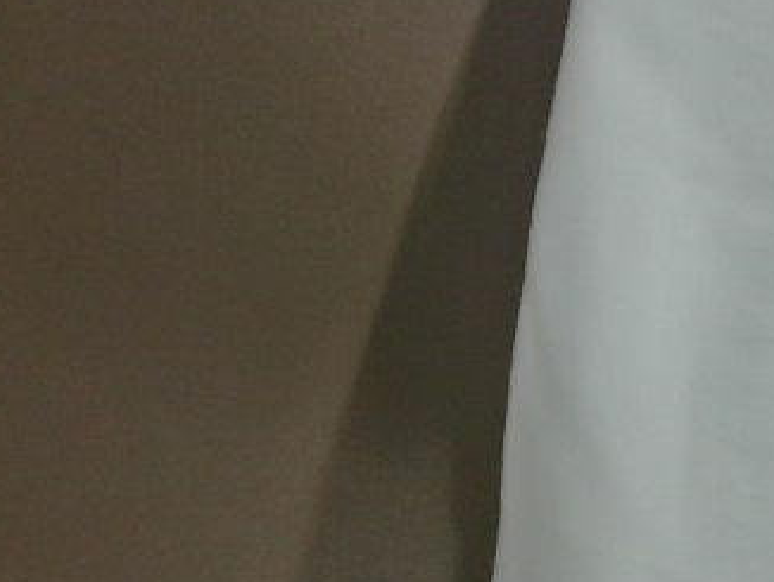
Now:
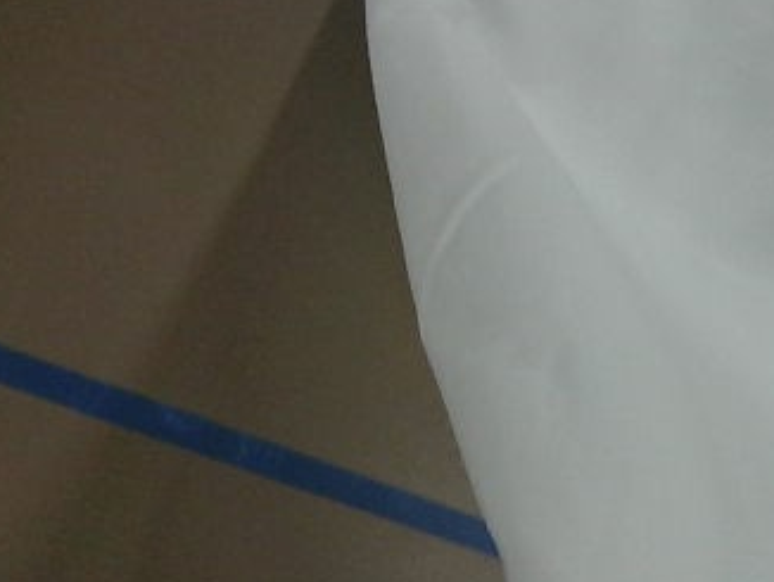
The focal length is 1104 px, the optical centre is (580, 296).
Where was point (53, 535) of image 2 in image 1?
out of view
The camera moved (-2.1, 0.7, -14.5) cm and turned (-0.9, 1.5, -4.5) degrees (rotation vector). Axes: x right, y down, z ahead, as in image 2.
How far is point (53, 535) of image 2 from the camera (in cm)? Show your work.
Same point in image 1: out of view, so can't triangulate
Estimated depth ~ 30.1 cm
